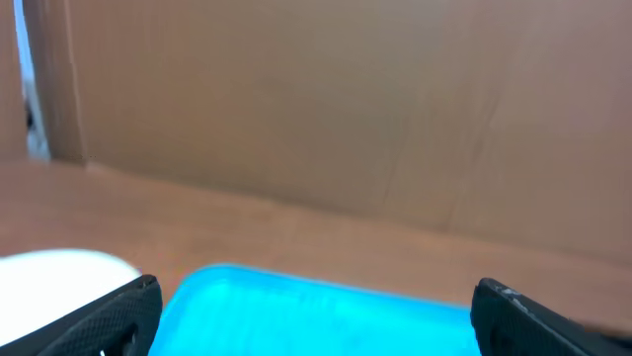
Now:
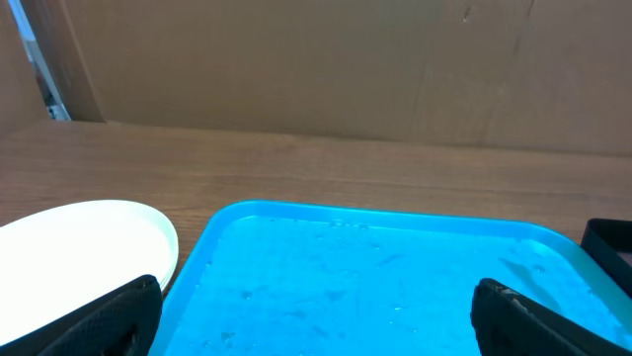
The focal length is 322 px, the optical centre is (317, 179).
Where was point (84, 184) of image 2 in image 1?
[55, 230]
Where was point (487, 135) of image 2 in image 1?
[450, 221]
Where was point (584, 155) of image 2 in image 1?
[534, 248]
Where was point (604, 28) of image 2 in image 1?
[546, 142]
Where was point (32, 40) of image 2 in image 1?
[30, 77]
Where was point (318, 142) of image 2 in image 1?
[295, 211]
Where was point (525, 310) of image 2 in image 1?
on the gripper
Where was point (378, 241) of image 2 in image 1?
[344, 319]
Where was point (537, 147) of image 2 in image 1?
[494, 236]
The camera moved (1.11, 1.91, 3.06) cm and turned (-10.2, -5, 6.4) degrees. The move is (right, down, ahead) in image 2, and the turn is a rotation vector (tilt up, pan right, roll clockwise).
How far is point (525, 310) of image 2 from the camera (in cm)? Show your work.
Match in image 1: it moves with the camera, so can't triangulate
Depth ≈ 7.3 cm
